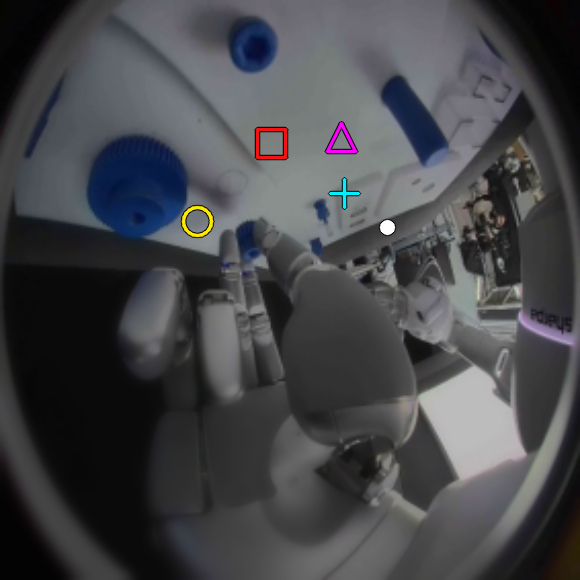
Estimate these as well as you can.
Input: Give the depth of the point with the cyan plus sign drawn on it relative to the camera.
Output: 5.8 inches
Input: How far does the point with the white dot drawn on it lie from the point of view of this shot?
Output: 13.8 inches
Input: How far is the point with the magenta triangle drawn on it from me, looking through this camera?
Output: 3.4 inches
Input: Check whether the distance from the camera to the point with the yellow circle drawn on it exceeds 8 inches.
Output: No
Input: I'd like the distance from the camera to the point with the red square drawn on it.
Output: 3.2 inches
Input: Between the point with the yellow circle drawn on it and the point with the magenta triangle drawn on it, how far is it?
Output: 4.8 inches
